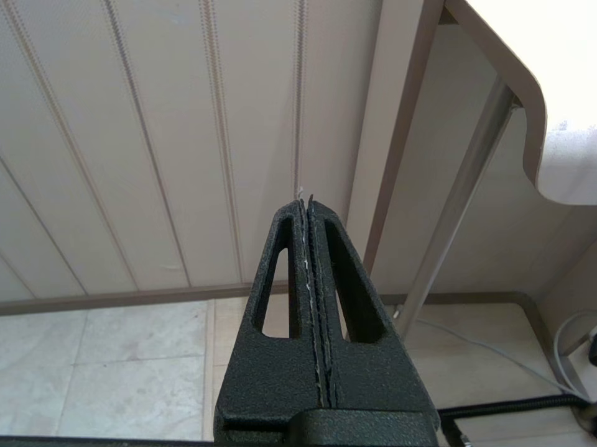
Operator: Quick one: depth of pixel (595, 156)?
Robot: I'd estimate 248 mm.
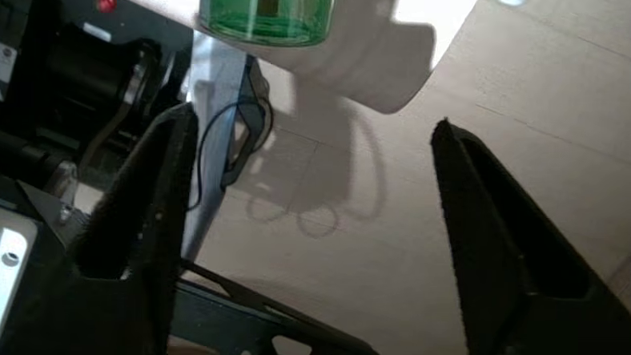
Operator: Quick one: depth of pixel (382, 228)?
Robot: I'd estimate 1330 mm.
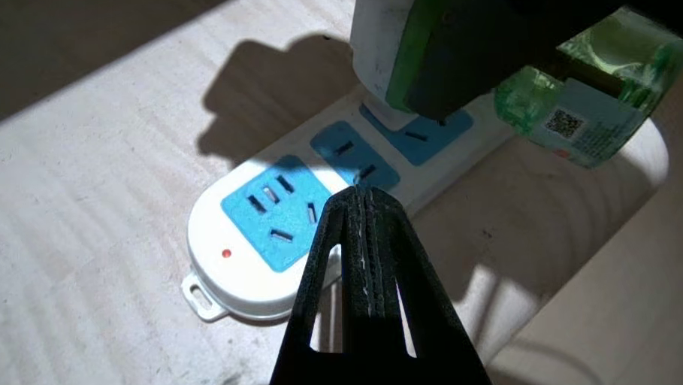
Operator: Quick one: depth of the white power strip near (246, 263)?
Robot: I'd estimate 178 mm.
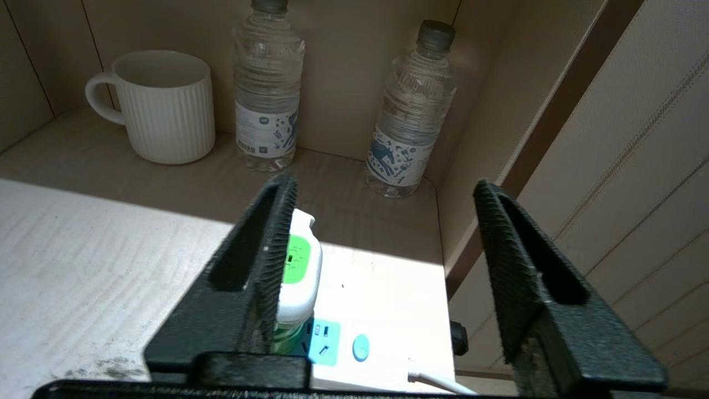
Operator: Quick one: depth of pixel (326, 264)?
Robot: I'd estimate 332 mm.
